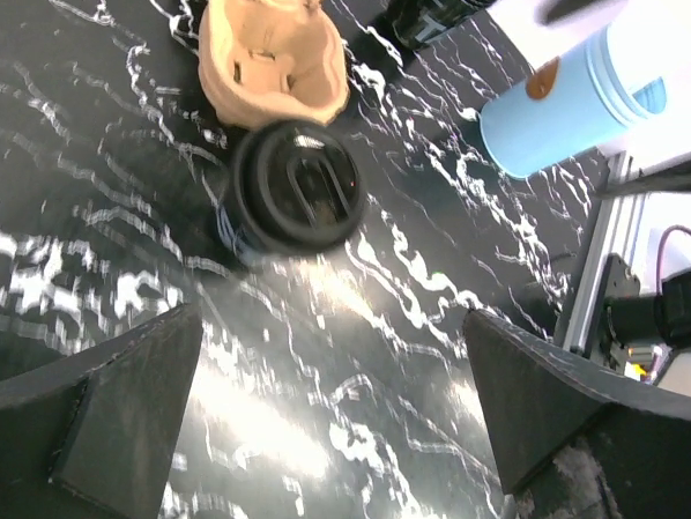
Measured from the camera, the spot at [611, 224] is 25.6 inches away.
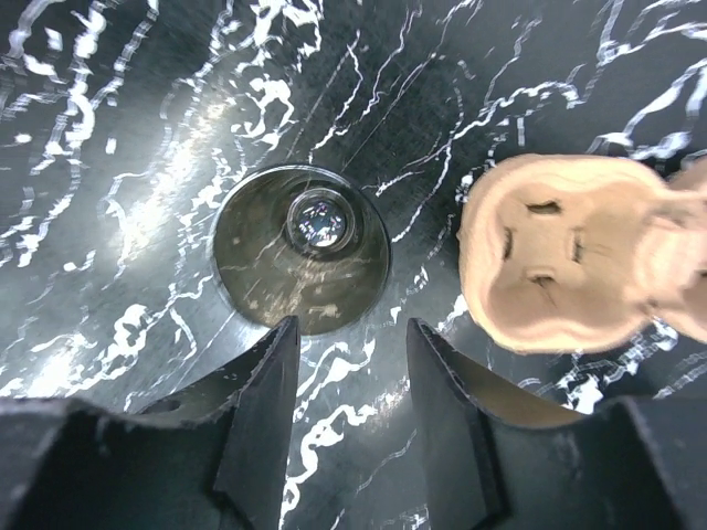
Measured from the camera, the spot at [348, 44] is 10.4 inches away.
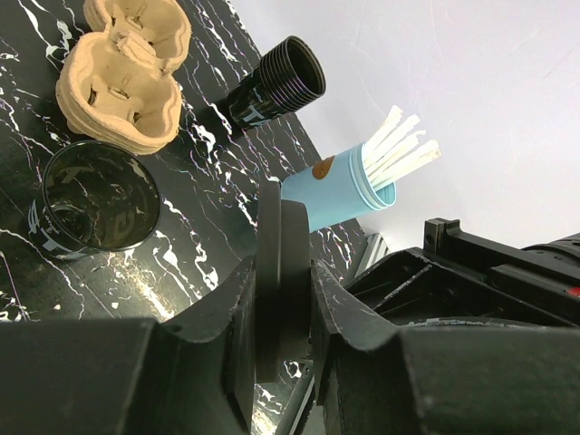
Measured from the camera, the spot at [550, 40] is 21.2 inches away.
